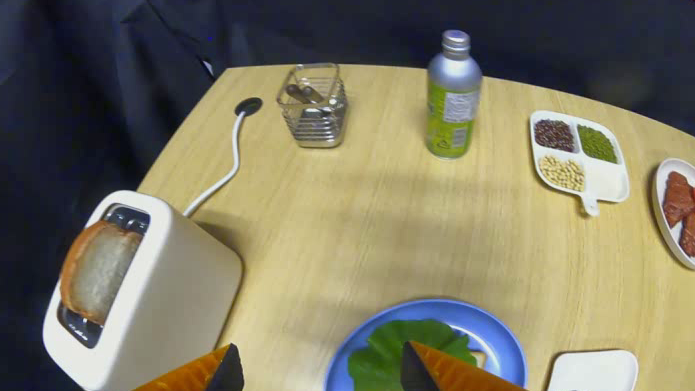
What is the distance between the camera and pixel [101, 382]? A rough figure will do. Roughly 17 centimeters.
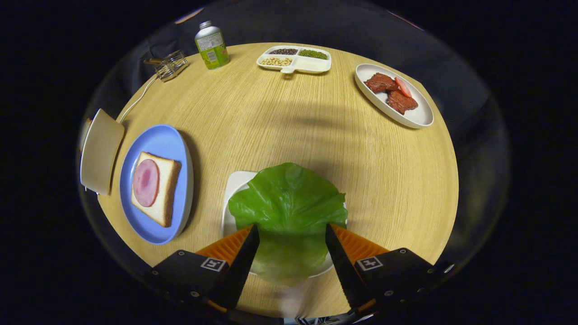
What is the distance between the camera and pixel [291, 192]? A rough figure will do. Roughly 14 centimeters.
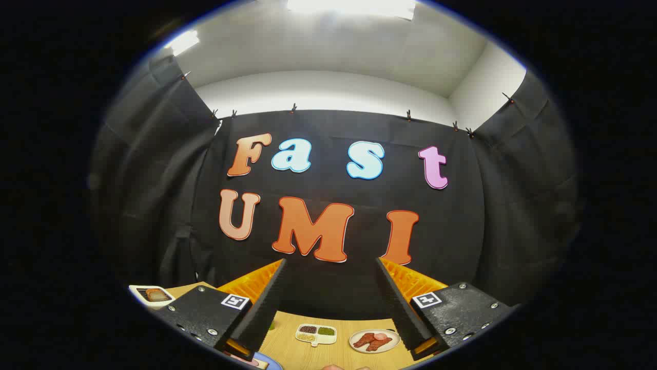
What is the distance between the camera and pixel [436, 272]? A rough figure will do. Roughly 64 centimeters.
